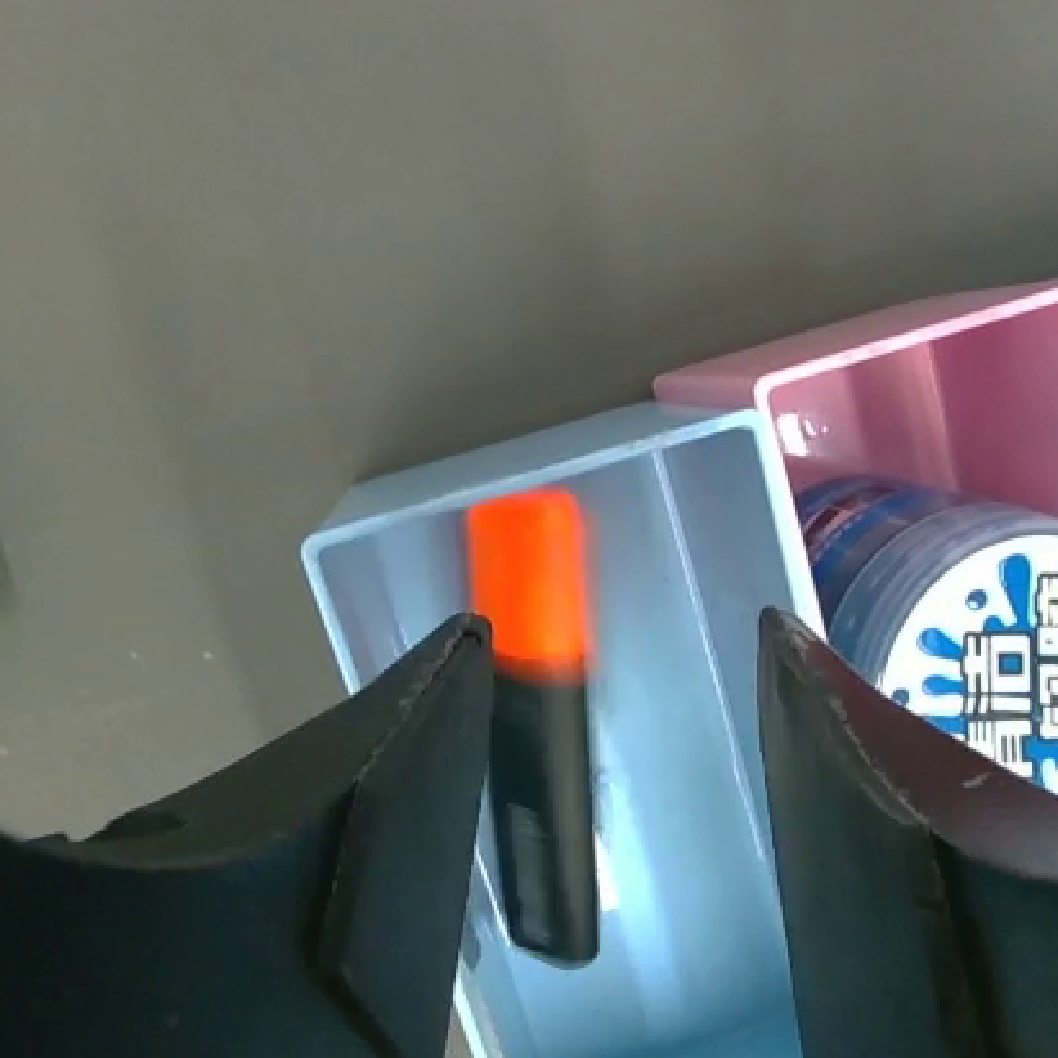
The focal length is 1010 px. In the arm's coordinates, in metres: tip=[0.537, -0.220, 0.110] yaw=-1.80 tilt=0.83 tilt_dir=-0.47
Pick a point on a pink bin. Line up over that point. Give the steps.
Pink bin: at (987, 379)
Where the gripper would land: (555, 584)
Gap right in the picture ≈ 0.096 m
Gap up in the picture ≈ 0.041 m
Picture right, in the arm's axes = (cos(yaw), sin(yaw)) = (cos(-1.80), sin(-1.80)) = (-0.227, -0.974)
Picture up, in the arm's axes = (-sin(yaw), cos(yaw)) = (0.974, -0.227)
Move = gap right * picture right + gap up * picture up = 0.096 * (-0.227, -0.974) + 0.041 * (0.974, -0.227) = (0.018, -0.103) m
Goal = tip + move = (0.537, -0.220) + (0.018, -0.103) = (0.555, -0.323) m
Distance to move = sqrt(0.018^2 + (-0.103)^2) = 0.105 m
Already lined up (within 0.02 m)? 0.105 >= 0.02, so no
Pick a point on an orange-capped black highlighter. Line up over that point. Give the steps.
Orange-capped black highlighter: at (541, 740)
Where the gripper would land: (555, 584)
Gap right in the picture ≈ -0.003 m
Gap up in the picture ≈ -0.032 m
Picture right, in the arm's axes = (cos(yaw), sin(yaw)) = (cos(-1.80), sin(-1.80)) = (-0.227, -0.974)
Picture up, in the arm's axes = (-sin(yaw), cos(yaw)) = (0.974, -0.227)
Move = gap right * picture right + gap up * picture up = -0.003 * (-0.227, -0.974) + (-0.032) * (0.974, -0.227) = (-0.030, 0.010) m
Goal = tip + move = (0.537, -0.220) + (-0.030, 0.010) = (0.507, -0.210) m
Distance to move = sqrt((-0.030)^2 + 0.010^2) = 0.032 m
Already lined up (within 0.02 m)? 0.032 >= 0.02, so no
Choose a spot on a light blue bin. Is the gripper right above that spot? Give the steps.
Light blue bin: at (678, 557)
Where the gripper would land: (555, 584)
Gap right in the picture ≈ 0.033 m
Gap up in the picture ≈ 0.001 m
Picture right, in the arm's axes = (cos(yaw), sin(yaw)) = (cos(-1.80), sin(-1.80)) = (-0.227, -0.974)
Picture up, in the arm's axes = (-sin(yaw), cos(yaw)) = (0.974, -0.227)
Move = gap right * picture right + gap up * picture up = 0.033 * (-0.227, -0.974) + 0.001 * (0.974, -0.227) = (-0.007, -0.032) m
Goal = tip + move = (0.537, -0.220) + (-0.007, -0.032) = (0.530, -0.252) m
Distance to move = sqrt((-0.007)^2 + (-0.032)^2) = 0.033 m
Lined up (within 0.02 m)? 0.033 >= 0.02, so no
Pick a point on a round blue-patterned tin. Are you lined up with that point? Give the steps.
Round blue-patterned tin: at (1030, 662)
Where the gripper would land: (555, 584)
Gap right in the picture ≈ 0.076 m
Gap up in the picture ≈ -0.011 m
Picture right, in the arm's axes = (cos(yaw), sin(yaw)) = (cos(-1.80), sin(-1.80)) = (-0.227, -0.974)
Picture up, in the arm's axes = (-sin(yaw), cos(yaw)) = (0.974, -0.227)
Move = gap right * picture right + gap up * picture up = 0.076 * (-0.227, -0.974) + (-0.011) * (0.974, -0.227) = (-0.028, -0.072) m
Goal = tip + move = (0.537, -0.220) + (-0.028, -0.072) = (0.509, -0.292) m
Distance to move = sqrt((-0.028)^2 + (-0.072)^2) = 0.077 m
Lined up (within 0.02 m)? 0.077 >= 0.02, so no
